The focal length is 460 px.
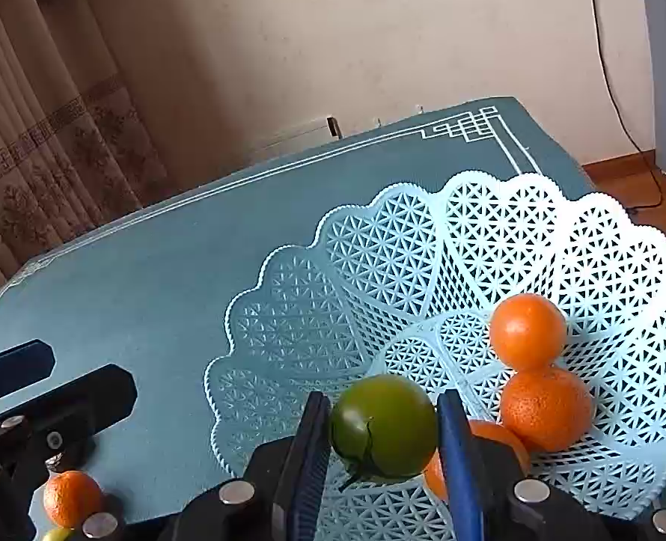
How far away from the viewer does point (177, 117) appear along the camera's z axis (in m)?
1.400

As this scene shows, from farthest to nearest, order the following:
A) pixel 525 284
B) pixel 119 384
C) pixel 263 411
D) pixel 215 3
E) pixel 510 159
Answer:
pixel 215 3
pixel 510 159
pixel 525 284
pixel 263 411
pixel 119 384

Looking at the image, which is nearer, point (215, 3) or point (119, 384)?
point (119, 384)

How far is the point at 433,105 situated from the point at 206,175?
2.595 ft

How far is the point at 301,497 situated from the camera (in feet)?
0.265

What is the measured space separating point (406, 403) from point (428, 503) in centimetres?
8.1

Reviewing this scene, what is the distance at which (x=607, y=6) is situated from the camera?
3.591 ft

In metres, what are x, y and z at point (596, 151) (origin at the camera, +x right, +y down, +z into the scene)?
(0.917, -0.433, 1.397)

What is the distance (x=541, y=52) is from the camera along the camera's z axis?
1.218 metres

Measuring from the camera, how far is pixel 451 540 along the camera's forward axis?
0.436 ft

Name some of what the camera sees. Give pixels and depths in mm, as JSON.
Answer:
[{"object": "green tomato", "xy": [385, 428], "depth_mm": 105}, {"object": "basket", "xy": [313, 310], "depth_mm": 250}]

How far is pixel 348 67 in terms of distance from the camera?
4.271 ft

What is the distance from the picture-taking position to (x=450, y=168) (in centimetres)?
38.4

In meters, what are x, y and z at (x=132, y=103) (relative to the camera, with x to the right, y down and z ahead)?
(-0.673, -0.551, 1.357)

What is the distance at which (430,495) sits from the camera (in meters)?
0.165

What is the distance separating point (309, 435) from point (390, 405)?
2.1 cm

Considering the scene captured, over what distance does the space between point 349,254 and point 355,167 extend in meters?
0.209

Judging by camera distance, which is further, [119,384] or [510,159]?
[510,159]
